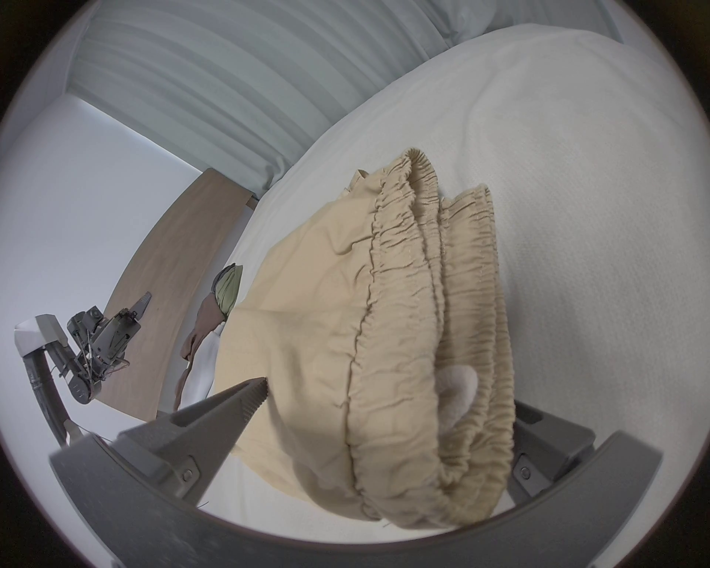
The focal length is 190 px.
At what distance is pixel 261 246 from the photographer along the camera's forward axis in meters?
0.465

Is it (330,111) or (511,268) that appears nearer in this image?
(511,268)

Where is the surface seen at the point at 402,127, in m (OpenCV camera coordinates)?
(0.072, -0.234, 0.231)

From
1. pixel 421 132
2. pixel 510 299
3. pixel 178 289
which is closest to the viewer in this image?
pixel 510 299

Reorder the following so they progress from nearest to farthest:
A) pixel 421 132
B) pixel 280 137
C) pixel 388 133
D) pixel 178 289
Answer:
pixel 421 132
pixel 388 133
pixel 178 289
pixel 280 137

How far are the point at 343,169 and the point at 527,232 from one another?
31.0 cm

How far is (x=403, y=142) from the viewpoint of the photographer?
201mm

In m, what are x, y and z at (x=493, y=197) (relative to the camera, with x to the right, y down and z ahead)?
(0.081, -0.051, 0.090)

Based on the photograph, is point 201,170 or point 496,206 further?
point 201,170

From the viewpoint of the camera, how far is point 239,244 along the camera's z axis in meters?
0.892

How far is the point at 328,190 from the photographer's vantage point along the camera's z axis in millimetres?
300

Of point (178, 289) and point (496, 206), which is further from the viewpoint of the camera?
point (178, 289)

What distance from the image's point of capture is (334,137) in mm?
588

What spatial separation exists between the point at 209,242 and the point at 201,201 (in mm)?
298

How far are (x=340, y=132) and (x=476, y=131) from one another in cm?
63.8

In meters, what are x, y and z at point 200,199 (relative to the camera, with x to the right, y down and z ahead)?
(-0.963, -0.541, 0.946)

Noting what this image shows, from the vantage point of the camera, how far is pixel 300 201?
399 millimetres

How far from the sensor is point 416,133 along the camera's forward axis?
7.53 inches

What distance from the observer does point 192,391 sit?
33.0cm

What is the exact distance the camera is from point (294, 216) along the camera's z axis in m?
0.373

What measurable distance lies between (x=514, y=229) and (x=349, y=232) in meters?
0.097

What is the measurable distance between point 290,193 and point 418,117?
448 millimetres
